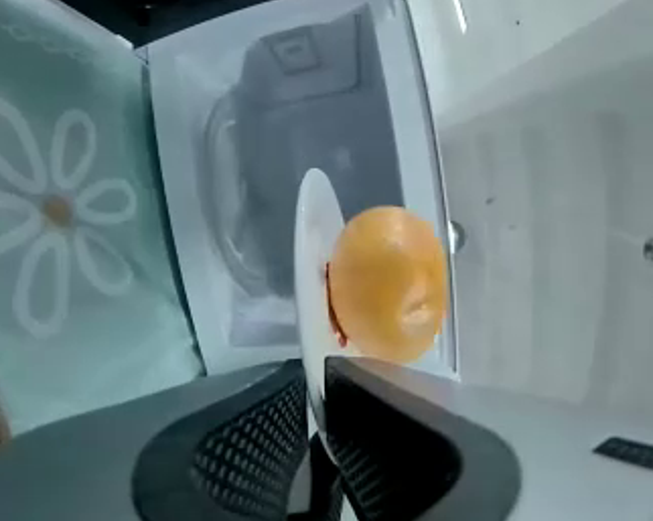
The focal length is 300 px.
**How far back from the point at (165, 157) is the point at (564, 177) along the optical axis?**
278.5 cm

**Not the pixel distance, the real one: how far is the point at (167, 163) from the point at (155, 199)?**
3.8 cm

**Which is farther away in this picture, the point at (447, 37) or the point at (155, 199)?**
The point at (447, 37)

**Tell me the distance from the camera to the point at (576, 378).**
337.4 cm

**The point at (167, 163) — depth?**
24.4 cm

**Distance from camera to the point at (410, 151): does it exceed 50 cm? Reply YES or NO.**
NO

